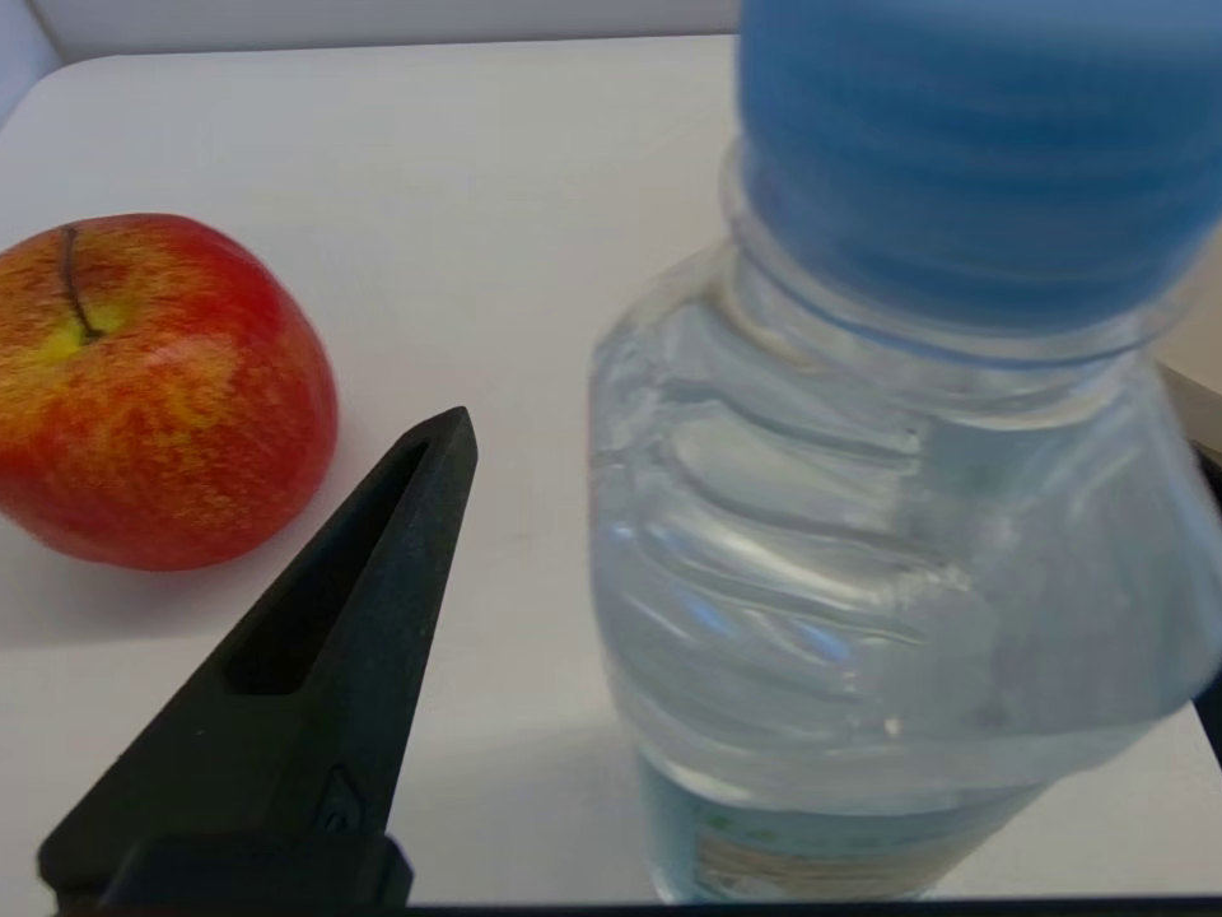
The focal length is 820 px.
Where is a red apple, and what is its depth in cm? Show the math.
Location: (124, 386)
Opposite edges: (8, 516), (260, 264)
Apparent size = sqrt((260 - 8)^2 + (516 - 264)^2) = 356 px
True size ≈ 7.3 cm
Depth = focal length * true size / apparent size = 820 * 7.3 / 356 = 16.8 cm
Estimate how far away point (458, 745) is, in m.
0.19
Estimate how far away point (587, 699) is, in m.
0.20
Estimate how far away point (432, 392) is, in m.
0.25
